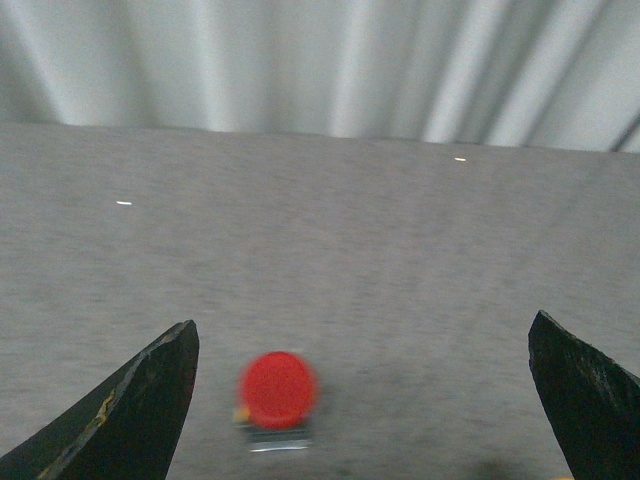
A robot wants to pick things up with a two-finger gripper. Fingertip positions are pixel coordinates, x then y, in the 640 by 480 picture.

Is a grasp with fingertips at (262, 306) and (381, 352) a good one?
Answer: No

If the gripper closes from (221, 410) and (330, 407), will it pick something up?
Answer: Yes

